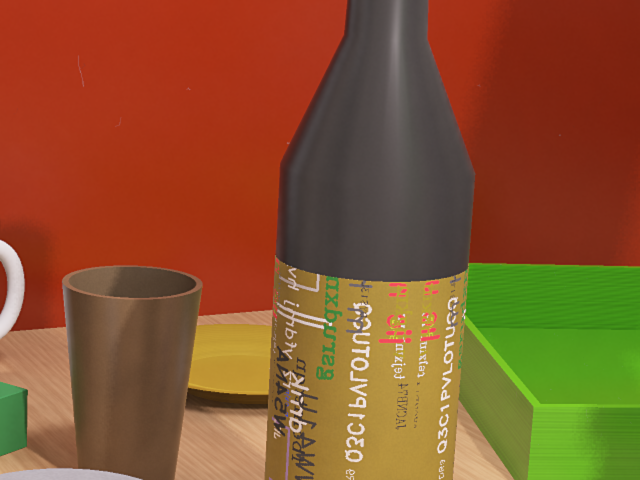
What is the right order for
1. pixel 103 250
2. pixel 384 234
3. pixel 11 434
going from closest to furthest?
pixel 384 234, pixel 11 434, pixel 103 250

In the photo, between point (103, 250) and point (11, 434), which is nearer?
point (11, 434)

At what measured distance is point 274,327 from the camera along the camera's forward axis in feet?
2.101

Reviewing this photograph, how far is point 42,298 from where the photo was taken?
1.061 meters

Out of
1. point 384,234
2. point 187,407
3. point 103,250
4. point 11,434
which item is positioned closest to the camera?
point 384,234

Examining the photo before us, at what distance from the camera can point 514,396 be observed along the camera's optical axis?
841mm

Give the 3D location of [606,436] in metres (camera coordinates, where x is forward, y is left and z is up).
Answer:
(0.814, -0.142, -0.098)

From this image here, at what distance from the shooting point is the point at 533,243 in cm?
123.6

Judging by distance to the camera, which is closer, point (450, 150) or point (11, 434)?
point (450, 150)

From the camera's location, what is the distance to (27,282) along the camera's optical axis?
1054 millimetres

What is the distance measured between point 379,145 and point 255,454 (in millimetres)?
297

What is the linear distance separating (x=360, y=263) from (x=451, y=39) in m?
0.583

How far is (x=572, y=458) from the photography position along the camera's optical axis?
81.4 cm

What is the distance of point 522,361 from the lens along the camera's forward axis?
3.410 feet

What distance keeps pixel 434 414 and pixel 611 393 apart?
0.378m

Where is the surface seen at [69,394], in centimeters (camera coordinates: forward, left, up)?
(93.6, 14.3, -8.8)

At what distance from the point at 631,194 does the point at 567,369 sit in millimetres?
283

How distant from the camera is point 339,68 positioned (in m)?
0.616

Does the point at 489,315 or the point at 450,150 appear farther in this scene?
the point at 489,315

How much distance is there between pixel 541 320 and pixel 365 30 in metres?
0.542

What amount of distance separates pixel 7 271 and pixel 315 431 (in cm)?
38.4

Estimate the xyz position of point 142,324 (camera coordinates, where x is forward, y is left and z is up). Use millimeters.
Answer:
(763, 83, -39)

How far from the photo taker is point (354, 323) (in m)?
0.611
